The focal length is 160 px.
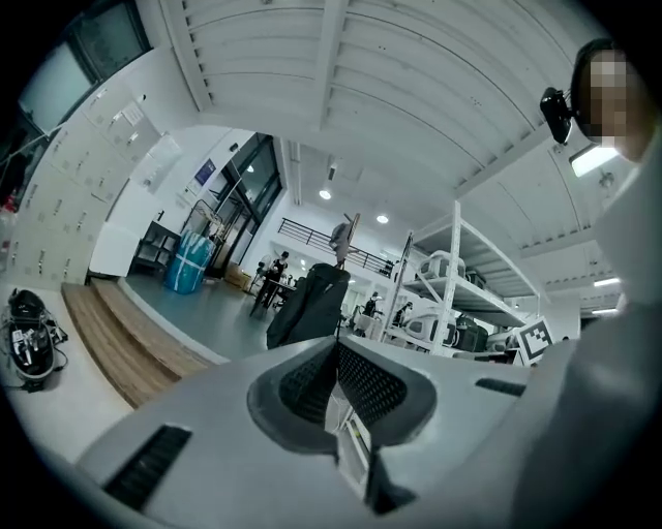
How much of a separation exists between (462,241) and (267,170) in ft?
19.207

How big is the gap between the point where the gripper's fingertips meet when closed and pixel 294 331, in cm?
62.4

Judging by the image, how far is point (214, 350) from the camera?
1.040 m

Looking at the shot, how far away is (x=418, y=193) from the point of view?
1760mm

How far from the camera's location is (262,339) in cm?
178.5

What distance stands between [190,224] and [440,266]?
12.849 ft

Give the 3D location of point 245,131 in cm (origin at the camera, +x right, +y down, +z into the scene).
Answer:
(-188.6, -278.7, 248.9)

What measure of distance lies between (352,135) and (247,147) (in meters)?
3.446

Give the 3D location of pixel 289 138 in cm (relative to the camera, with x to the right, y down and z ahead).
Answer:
(-55.6, -152.6, 160.1)

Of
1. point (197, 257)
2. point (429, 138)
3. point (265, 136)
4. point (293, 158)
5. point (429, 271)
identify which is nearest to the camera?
point (429, 271)

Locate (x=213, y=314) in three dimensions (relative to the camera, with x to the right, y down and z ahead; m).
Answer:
(-1.632, 0.720, 1.751)

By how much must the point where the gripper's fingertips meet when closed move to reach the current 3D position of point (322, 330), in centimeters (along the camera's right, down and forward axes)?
(-6.2, 26.2, 57.1)

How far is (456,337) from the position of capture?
91.5 centimetres

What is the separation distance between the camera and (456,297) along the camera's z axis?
104.4cm

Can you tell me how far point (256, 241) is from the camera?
5541 millimetres

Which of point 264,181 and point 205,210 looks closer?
point 205,210

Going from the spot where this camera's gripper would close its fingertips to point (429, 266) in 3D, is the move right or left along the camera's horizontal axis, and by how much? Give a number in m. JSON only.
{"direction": "right", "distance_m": 0.675}

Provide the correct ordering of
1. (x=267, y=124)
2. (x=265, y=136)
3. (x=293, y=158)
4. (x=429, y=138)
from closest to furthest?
(x=429, y=138) → (x=267, y=124) → (x=265, y=136) → (x=293, y=158)

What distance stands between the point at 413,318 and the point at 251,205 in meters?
5.255

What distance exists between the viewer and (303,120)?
143.7cm

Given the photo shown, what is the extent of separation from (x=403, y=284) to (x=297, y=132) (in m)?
2.070

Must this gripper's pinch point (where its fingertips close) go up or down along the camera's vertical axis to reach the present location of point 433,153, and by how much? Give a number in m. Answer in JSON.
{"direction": "up", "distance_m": 1.285}

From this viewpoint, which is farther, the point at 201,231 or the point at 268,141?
the point at 268,141

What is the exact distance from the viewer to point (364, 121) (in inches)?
53.02

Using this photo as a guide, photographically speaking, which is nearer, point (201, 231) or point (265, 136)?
point (201, 231)

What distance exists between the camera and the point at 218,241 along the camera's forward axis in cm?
370.5

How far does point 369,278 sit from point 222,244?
5.603 metres
